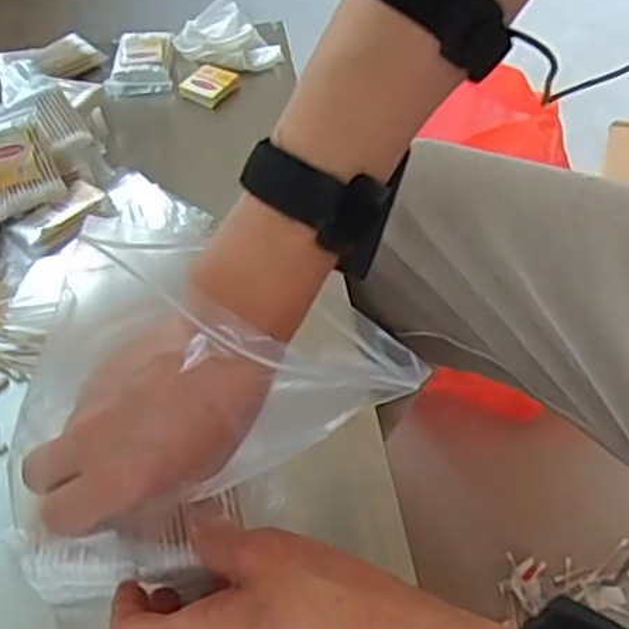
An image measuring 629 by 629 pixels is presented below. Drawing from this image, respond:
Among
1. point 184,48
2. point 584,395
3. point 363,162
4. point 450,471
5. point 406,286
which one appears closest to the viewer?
point 363,162

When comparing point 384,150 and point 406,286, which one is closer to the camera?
point 384,150

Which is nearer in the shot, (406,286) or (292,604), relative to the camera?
(292,604)

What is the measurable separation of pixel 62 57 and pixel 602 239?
54.2cm

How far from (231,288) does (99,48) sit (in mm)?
534

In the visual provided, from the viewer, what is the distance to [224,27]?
0.77 m

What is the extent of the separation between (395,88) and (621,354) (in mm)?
259

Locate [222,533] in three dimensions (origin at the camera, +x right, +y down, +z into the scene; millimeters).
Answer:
(-45, 104, 398)

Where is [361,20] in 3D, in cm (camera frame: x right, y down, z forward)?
(1.9, -11.7, 31.2)

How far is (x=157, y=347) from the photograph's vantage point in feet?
1.18

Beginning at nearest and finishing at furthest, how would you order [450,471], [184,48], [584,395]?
[584,395] → [184,48] → [450,471]

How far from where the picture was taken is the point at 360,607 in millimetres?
340

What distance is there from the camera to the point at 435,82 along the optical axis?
316 mm

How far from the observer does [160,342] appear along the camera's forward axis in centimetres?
36.2

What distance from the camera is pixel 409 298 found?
59.3cm

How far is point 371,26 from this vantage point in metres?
0.31

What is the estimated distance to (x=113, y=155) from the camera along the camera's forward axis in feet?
2.36

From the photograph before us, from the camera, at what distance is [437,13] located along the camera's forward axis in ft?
0.98

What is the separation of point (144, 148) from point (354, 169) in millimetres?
437

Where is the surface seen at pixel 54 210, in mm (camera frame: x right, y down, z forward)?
(-204, -82, 615)

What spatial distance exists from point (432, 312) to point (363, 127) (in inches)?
11.05

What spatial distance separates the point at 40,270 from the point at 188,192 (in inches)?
7.71

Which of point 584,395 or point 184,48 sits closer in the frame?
point 584,395
